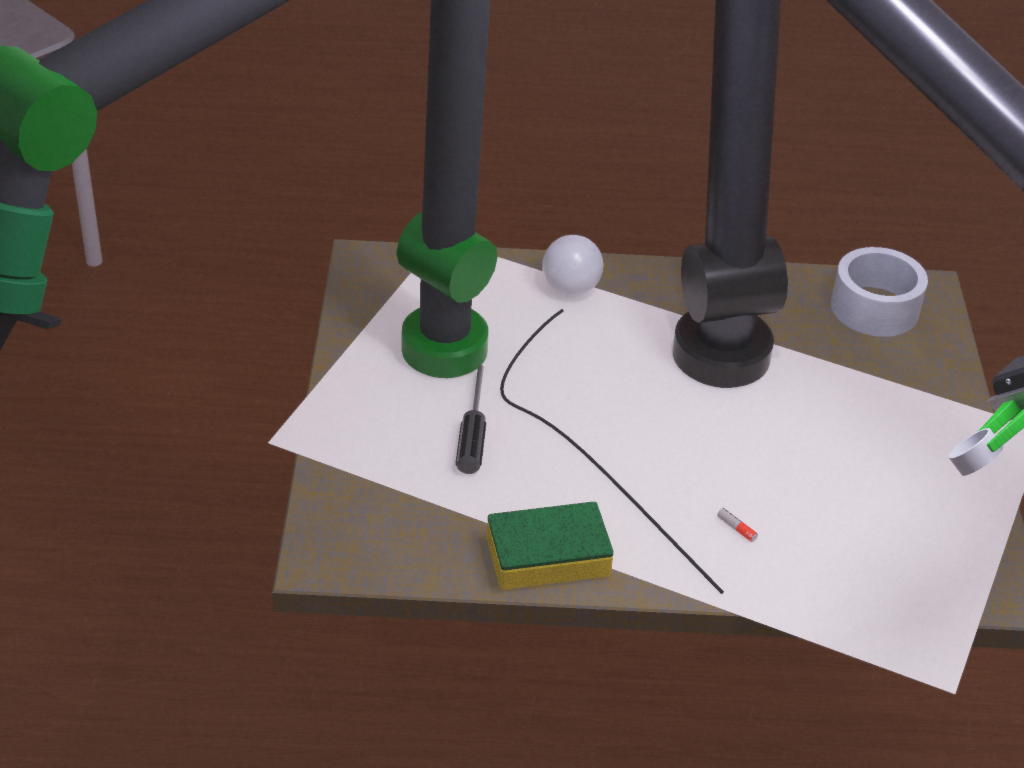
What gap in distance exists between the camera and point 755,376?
1.81 m

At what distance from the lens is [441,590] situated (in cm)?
158.7

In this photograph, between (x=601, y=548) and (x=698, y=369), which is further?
(x=698, y=369)

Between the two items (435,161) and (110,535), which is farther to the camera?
(110,535)

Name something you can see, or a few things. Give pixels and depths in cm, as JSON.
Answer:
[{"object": "sponge", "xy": [549, 545], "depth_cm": 158.9}]

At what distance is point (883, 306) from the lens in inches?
73.24

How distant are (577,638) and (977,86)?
127.1 cm

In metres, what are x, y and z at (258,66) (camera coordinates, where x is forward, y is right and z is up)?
(3.644, -0.531, 0.665)

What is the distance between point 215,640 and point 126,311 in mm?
771

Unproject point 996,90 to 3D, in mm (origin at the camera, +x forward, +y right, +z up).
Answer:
(1442, 402, 243)

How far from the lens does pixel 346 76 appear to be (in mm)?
3630

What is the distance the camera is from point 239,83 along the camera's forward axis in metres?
3.59

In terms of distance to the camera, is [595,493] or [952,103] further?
[595,493]

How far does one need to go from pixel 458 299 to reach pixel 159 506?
1098 millimetres

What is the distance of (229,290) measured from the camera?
10.114ft

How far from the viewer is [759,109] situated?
5.452 feet

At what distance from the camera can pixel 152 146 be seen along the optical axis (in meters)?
3.41

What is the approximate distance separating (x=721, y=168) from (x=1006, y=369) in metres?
0.43
